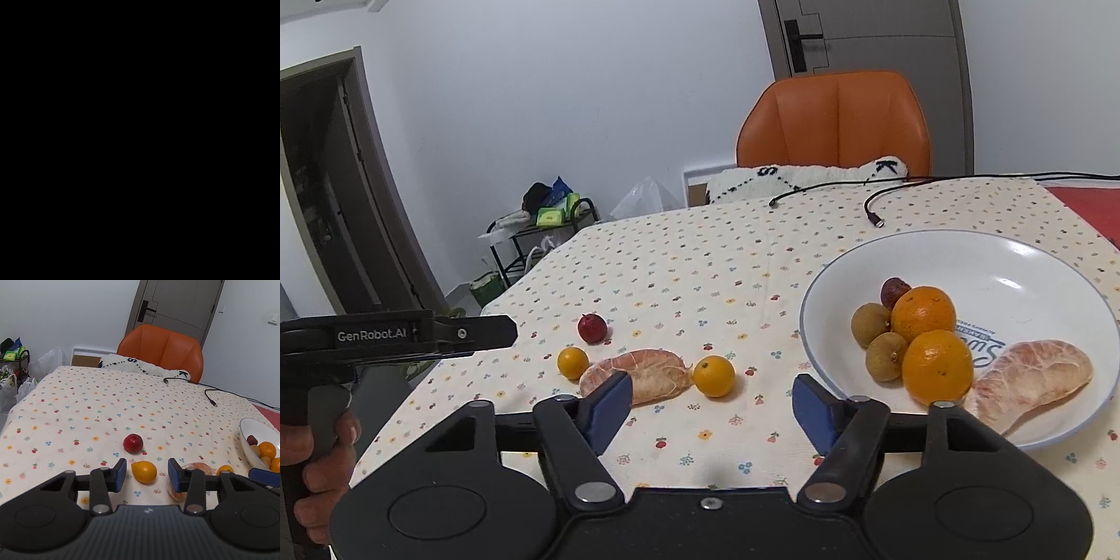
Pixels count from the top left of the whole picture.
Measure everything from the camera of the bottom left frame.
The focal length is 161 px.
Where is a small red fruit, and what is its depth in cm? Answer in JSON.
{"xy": [133, 442], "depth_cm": 19.9}
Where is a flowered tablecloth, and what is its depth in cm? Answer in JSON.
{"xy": [84, 414], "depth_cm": 24.6}
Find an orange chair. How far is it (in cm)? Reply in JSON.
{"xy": [160, 351], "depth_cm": 86.9}
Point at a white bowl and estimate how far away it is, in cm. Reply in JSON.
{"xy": [255, 428], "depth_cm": 32.3}
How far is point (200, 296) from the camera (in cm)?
127.1
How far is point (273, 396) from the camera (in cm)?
86.9
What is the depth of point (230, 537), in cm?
4.0
